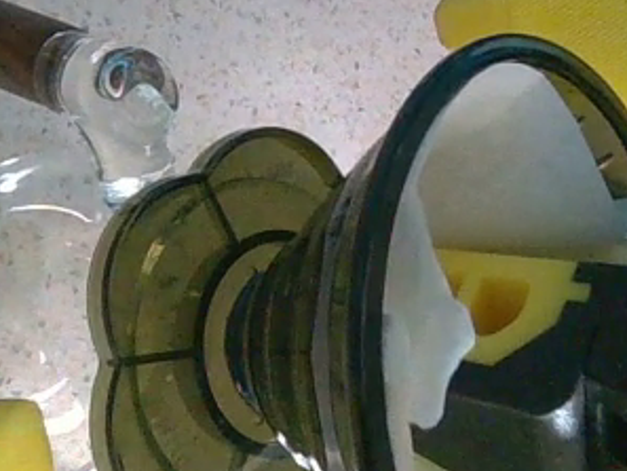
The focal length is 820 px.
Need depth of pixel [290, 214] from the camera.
19.4 centimeters

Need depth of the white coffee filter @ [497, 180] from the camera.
15.0 centimeters

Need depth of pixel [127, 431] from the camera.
16.3 centimeters

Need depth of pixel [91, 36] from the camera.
18.4 centimeters

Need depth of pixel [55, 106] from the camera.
18.5 centimeters

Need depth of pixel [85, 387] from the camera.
28.1 centimeters

